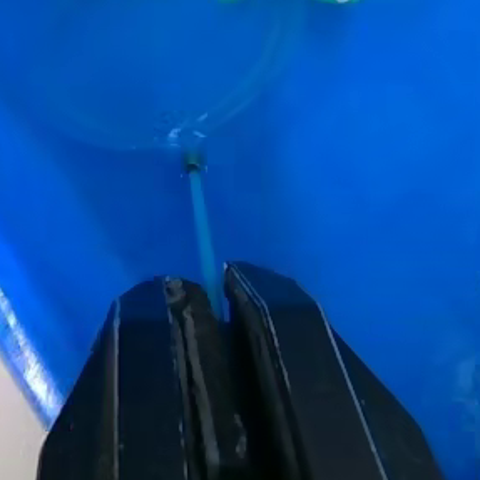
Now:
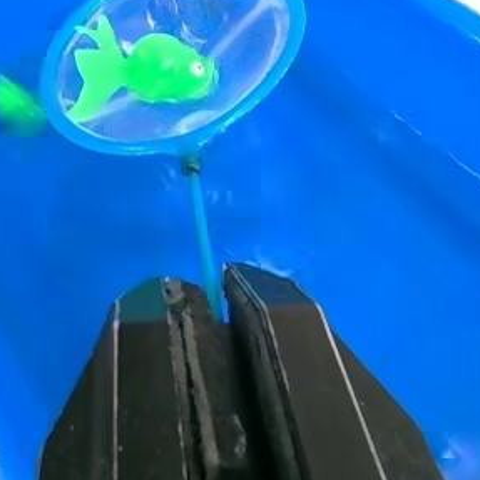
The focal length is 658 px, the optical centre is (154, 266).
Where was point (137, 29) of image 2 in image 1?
out of view
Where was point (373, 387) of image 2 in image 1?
on the gripper
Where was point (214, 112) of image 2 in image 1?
moved
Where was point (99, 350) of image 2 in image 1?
on the gripper
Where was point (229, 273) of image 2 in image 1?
on the gripper
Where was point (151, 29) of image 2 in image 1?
out of view
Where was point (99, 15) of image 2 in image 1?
out of view
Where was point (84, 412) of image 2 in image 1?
on the gripper
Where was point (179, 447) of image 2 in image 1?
on the gripper
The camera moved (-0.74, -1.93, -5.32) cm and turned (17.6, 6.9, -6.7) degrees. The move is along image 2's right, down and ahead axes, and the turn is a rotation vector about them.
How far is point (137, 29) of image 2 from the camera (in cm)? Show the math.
Match in image 1: out of view, so can't triangulate
Depth by eye ≈ 18.6 cm
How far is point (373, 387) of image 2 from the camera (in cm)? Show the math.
Match in image 1: it moves with the camera, so can't triangulate
Depth by eye ≈ 6.5 cm
